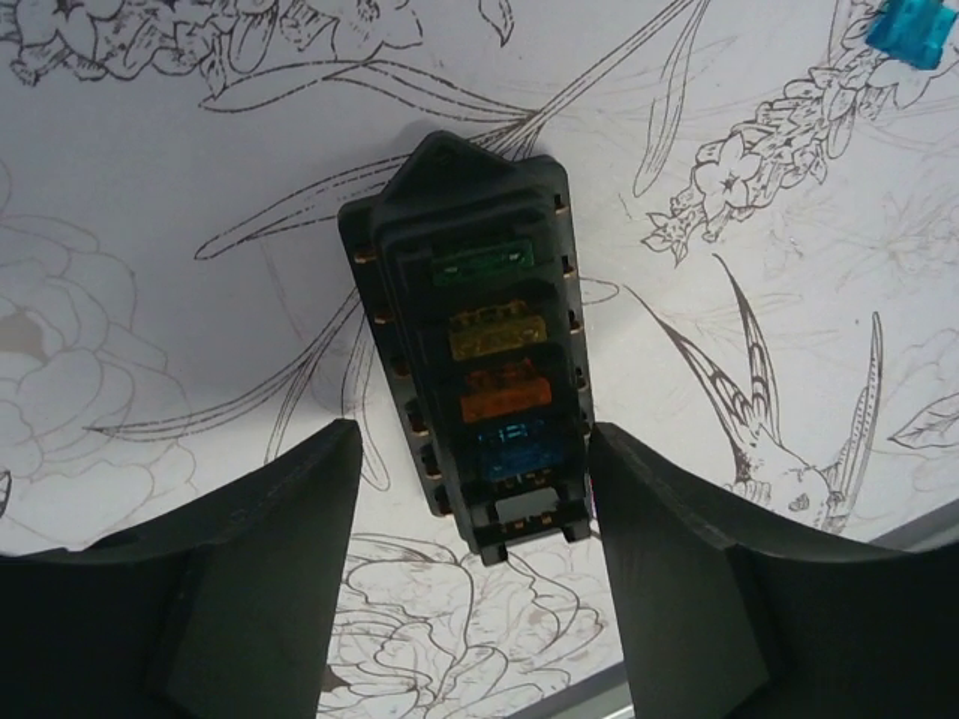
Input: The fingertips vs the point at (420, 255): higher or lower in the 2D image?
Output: Lower.
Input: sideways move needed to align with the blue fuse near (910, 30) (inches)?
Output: Right: 4.2 in.
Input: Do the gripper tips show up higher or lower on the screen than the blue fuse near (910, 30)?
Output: Lower.
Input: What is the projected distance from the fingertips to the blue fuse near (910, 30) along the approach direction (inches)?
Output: 2.5 in.
